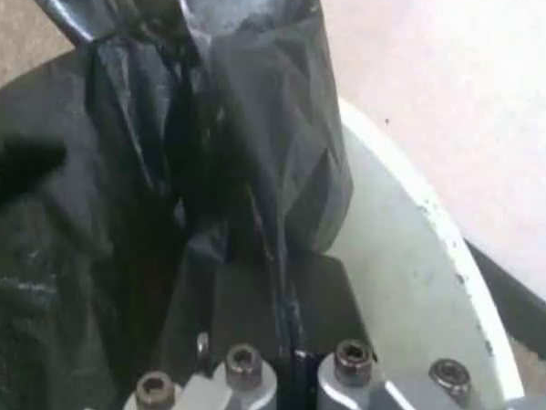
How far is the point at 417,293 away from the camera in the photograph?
260mm

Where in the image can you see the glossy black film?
[231, 78]

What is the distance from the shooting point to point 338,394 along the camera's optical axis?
91 mm

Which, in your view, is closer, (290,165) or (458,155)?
(290,165)

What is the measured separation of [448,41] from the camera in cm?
44.3

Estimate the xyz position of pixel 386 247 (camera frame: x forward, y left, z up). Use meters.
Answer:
(0.268, -0.067, -0.019)

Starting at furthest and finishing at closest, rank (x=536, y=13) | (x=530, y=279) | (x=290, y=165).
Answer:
(x=530, y=279) → (x=536, y=13) → (x=290, y=165)

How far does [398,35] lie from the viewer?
1.505 ft

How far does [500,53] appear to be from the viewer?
1.409 ft

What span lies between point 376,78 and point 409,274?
0.882ft

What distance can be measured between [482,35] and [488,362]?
279mm

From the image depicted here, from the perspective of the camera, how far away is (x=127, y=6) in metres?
0.183

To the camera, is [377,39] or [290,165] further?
[377,39]

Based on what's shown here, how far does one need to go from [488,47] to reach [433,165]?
118 millimetres

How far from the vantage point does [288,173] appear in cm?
13.4

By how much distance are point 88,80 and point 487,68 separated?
15.07 inches

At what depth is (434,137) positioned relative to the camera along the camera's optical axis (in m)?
0.504

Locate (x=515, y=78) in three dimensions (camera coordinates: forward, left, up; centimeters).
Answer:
(43.5, -22.3, 8.7)
